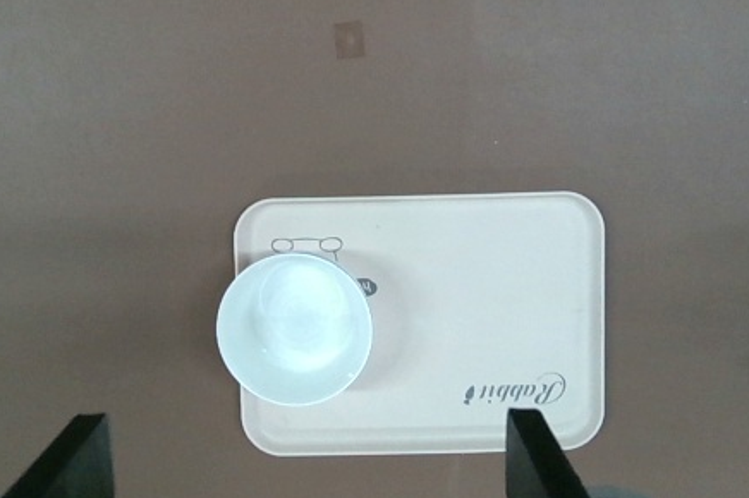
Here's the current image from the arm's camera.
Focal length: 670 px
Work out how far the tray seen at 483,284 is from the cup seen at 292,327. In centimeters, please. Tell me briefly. Around 16.3 cm.
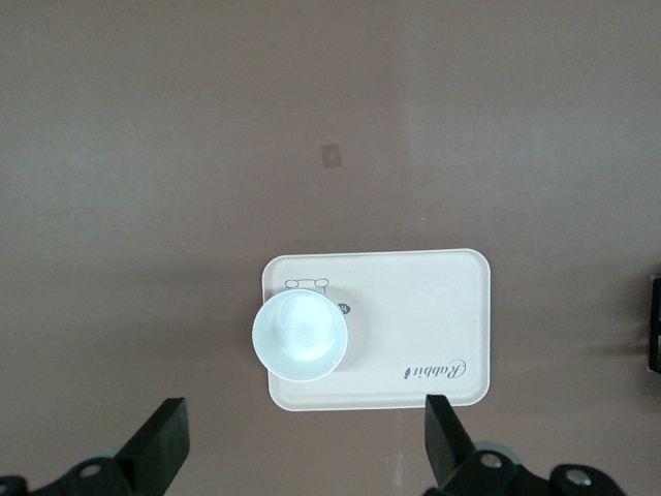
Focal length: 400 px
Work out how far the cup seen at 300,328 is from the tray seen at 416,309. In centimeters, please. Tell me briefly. Around 16.1 cm.
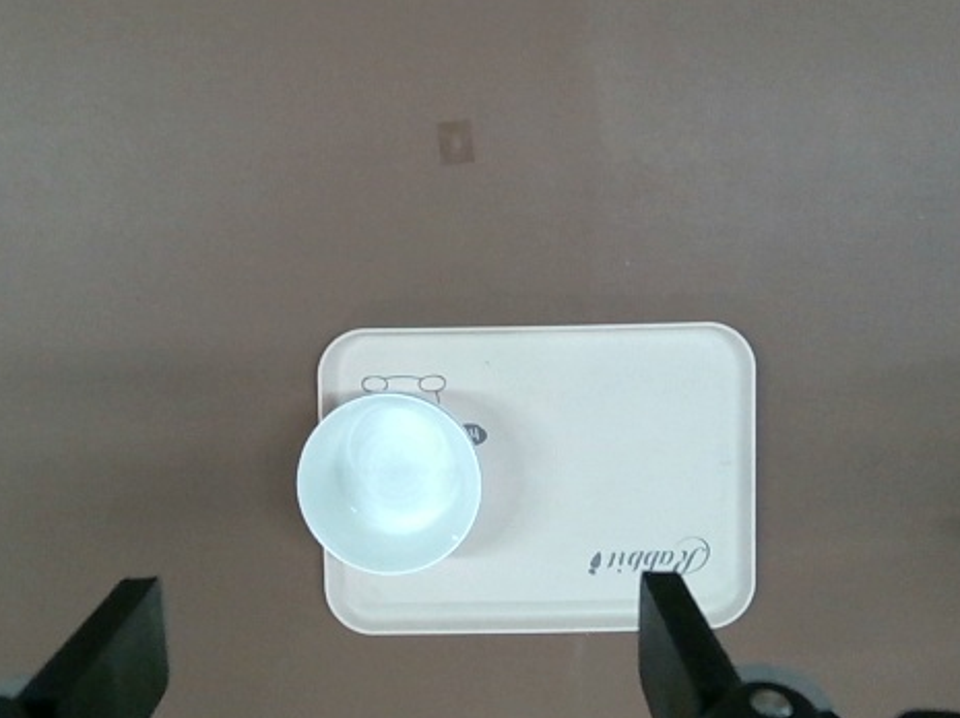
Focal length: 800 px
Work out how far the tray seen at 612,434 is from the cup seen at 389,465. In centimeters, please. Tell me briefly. Around 15.9 cm.
